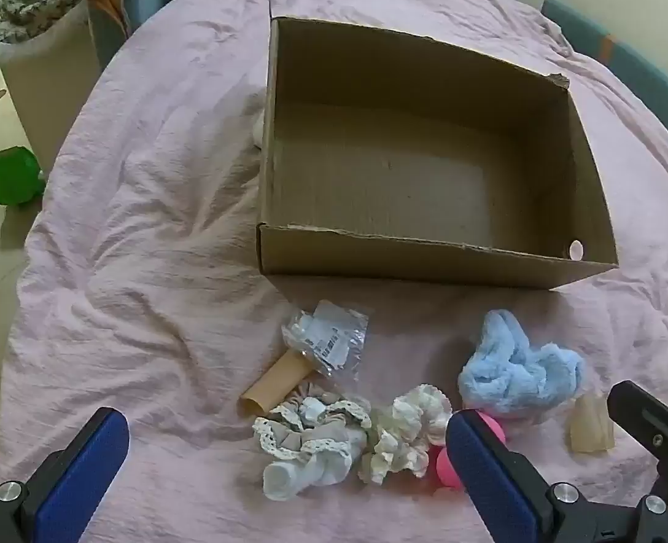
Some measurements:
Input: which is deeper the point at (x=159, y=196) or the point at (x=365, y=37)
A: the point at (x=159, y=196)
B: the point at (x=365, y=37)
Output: A
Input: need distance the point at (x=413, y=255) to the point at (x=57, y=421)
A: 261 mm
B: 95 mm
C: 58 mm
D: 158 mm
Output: A
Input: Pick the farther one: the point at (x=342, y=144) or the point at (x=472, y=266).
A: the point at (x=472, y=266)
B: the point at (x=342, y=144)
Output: B
